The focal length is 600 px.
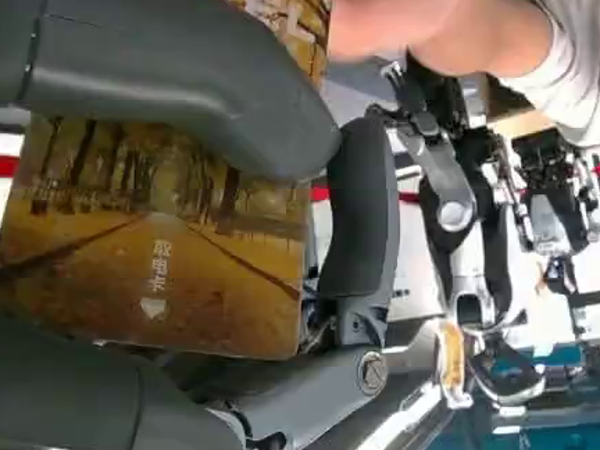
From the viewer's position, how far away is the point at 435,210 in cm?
175.3

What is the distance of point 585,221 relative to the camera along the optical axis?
154.60 inches

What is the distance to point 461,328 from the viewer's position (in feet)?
5.667

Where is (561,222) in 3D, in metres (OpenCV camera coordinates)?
(1.763, -0.014, 3.960)

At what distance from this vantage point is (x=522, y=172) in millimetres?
4274

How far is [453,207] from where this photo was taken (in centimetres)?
169.1

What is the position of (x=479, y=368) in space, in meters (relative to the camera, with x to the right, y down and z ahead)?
(0.580, 0.464, 1.900)

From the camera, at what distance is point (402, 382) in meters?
7.602

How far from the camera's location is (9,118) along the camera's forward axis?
3.371 metres

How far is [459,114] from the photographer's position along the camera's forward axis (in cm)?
192.3

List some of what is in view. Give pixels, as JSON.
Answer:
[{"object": "card", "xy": [160, 242]}]
